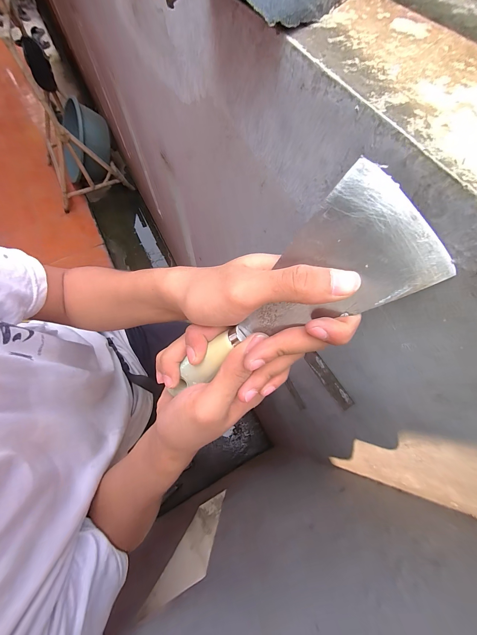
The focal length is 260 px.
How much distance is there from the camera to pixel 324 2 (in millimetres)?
162

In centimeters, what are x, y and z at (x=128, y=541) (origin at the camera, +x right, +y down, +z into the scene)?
(-12.6, 25.8, 30.3)

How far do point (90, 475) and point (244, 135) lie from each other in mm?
407

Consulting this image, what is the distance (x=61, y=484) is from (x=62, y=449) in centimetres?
3.4

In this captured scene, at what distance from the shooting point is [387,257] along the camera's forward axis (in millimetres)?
136

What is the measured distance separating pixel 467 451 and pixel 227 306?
17.9cm

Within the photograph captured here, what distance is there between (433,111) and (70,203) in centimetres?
265.1

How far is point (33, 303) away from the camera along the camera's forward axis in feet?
0.923

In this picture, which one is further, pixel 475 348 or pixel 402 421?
pixel 402 421

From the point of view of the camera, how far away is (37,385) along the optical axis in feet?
0.903

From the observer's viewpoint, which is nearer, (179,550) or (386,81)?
(386,81)

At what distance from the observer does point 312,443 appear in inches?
21.05

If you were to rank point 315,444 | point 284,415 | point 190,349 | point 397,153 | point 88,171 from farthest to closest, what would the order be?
point 88,171
point 284,415
point 315,444
point 190,349
point 397,153

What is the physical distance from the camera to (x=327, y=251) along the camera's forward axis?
0.480ft

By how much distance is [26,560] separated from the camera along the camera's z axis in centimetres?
20.2

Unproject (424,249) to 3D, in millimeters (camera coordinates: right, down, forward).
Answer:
(91, -33, 128)

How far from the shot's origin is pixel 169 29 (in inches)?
12.00

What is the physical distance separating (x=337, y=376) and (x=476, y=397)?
15.3 cm

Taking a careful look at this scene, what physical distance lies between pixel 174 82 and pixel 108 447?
0.512m

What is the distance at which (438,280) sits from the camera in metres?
0.130

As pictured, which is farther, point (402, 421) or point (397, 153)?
point (402, 421)

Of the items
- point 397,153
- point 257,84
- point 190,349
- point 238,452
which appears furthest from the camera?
point 238,452

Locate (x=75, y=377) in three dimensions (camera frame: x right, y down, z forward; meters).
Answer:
(-0.206, 0.075, 0.332)
